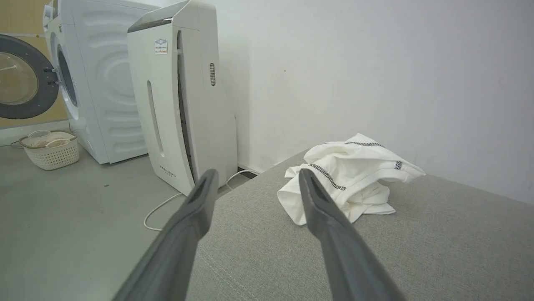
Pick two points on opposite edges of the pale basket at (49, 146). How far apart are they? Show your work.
True span: about 25.1 cm
Edges: (44, 130), (57, 168)
Span in pixels = sqrt((57 - 44)^2 + (168 - 130)^2) = 40 px
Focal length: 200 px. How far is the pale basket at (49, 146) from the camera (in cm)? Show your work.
Distance = focal length * true span / span in pixels = 200 * 25.1 / 40 = 125.5 cm
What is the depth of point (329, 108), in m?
0.798
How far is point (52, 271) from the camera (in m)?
0.650
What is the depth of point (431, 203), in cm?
35.5
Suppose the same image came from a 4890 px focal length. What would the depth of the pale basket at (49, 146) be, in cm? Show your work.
Distance = focal length * true span / span in pixels = 4890 * 25.1 / 40 = 3068.5 cm
